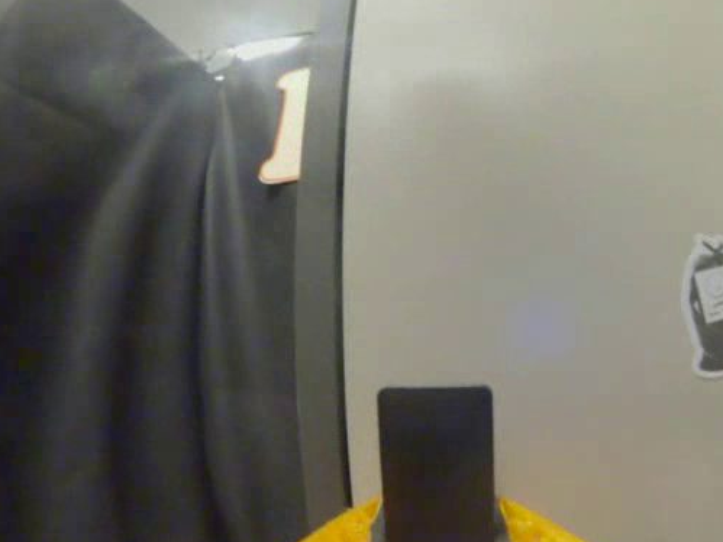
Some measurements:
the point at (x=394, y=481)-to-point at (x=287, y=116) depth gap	26.1 cm
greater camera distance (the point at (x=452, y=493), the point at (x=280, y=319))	the point at (x=280, y=319)
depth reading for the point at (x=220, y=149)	39.2 cm
